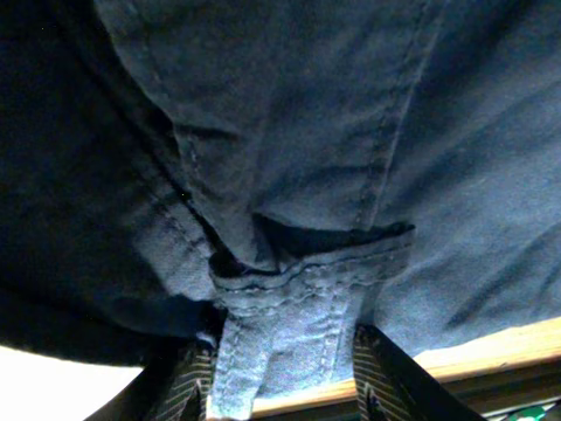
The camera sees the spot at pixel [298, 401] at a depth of 168 millimetres.
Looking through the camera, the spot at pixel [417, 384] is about 63 millimetres away.
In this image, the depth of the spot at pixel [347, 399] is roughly 180 millimetres.
